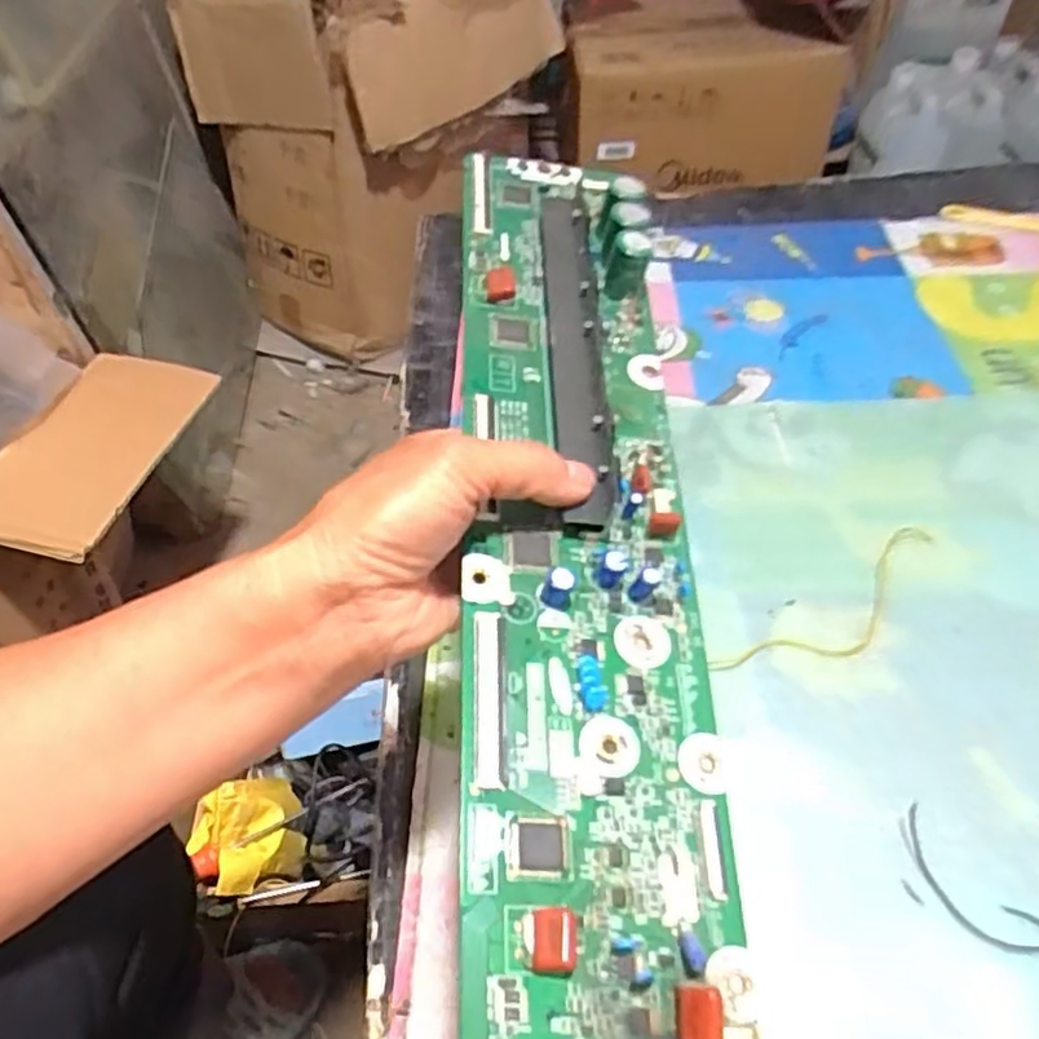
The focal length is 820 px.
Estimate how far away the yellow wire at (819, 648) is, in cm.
54.7
